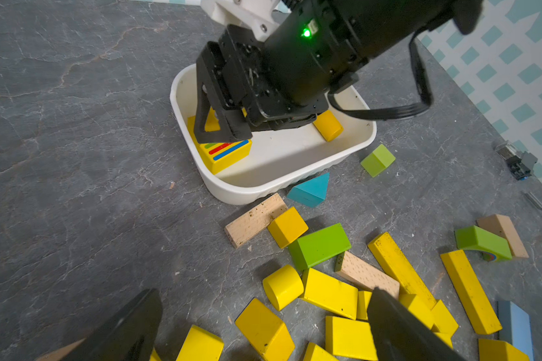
(1) left/right distance from the fingertips to the cube at pixel column 377, row 161
Solution: Should be 6.7 inches right.
(2) Which one is less far from the gripper tips: the white tub at pixel column 291, row 154 or the plain tan wooden block at pixel column 243, row 229?
Solution: It's the plain tan wooden block.
(3) What is the depth gap between the gripper fingertips and the cube at pixel column 377, row 161, along the approach direction only?
Solution: Around 9.2 inches forward.
